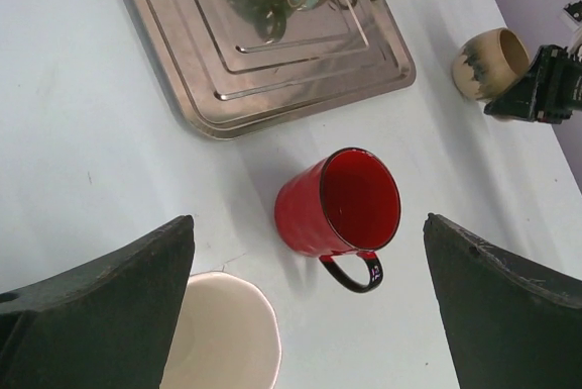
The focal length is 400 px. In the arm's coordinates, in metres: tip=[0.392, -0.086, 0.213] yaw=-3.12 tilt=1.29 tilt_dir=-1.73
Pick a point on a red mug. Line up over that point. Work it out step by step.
Red mug: pixel (338, 209)
Spot straight below the gripper: (175, 277)
Gap right in the picture: about 0.154 m
Gap up in the picture: about 0.075 m
Picture right, in the arm's axes = (cos(yaw), sin(yaw)) = (cos(-3.12), sin(-3.12)) = (-1.000, -0.022)
Picture up, in the arm's axes = (-sin(yaw), cos(yaw)) = (0.022, -1.000)
Move = gap right * picture right + gap up * picture up = 0.154 * (-1.000, -0.022) + 0.075 * (0.022, -1.000) = (-0.152, -0.078) m
Target = tip + move = (0.392, -0.086) + (-0.152, -0.078) = (0.240, -0.164) m
Distance to move = sqrt((-0.152)^2 + (-0.078)^2) = 0.171 m
Lined up already (within 0.02 m)? 0.171 >= 0.02, so no
